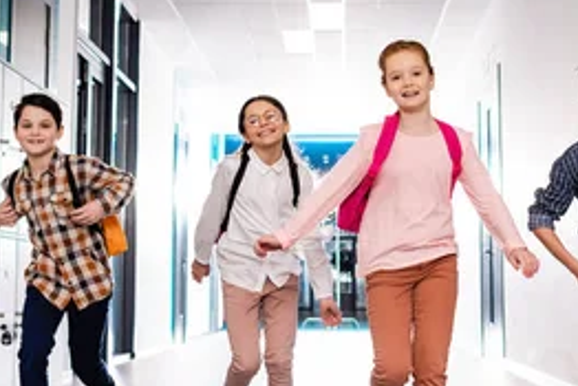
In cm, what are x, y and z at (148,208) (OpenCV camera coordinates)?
(-138, 15, 1256)

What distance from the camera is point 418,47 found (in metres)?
3.54

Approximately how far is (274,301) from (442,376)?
2.82ft

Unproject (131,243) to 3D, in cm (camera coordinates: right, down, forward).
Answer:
(-140, 45, 1130)

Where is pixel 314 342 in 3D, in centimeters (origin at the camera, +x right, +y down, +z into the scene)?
(29, 168, 1427)

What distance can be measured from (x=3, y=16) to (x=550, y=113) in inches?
132

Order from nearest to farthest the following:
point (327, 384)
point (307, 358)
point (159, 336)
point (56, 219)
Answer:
point (56, 219) < point (327, 384) < point (307, 358) < point (159, 336)

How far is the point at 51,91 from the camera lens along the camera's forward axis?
737 centimetres

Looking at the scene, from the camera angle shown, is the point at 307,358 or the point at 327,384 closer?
the point at 327,384

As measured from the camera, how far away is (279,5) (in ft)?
35.4

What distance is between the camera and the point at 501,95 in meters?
9.98

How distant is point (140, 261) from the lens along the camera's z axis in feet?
38.6

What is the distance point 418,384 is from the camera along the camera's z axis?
3577 mm

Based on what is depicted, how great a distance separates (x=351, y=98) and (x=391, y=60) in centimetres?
1278

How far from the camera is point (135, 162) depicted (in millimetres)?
11718

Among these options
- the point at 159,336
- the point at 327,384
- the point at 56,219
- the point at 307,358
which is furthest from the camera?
the point at 159,336

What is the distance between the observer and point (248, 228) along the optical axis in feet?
13.9

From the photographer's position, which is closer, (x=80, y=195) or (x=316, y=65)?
(x=80, y=195)

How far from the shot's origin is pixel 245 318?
4.21 m

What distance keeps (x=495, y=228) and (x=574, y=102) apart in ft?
11.4

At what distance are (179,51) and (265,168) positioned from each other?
360 inches

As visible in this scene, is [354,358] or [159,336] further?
[159,336]

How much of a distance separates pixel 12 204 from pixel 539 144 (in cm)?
452
